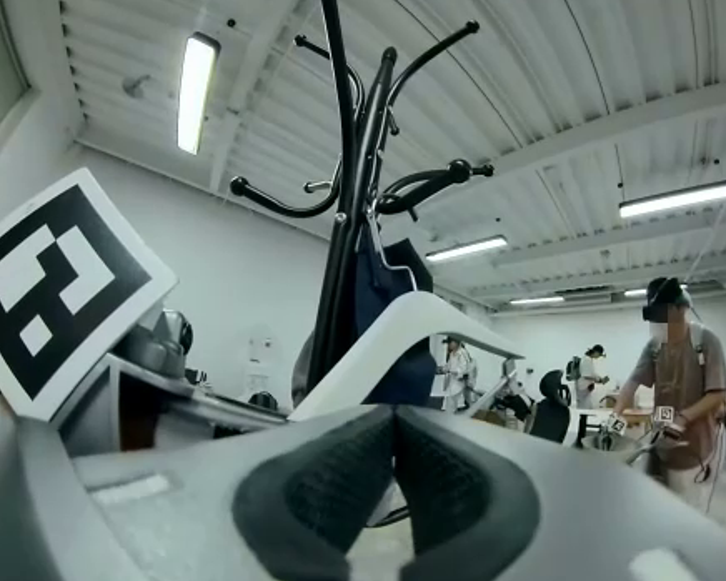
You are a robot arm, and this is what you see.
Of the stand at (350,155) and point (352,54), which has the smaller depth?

The stand at (350,155).

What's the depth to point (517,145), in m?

About 1.68 metres.

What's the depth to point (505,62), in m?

About 1.08 metres.

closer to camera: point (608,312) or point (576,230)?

Point (576,230).

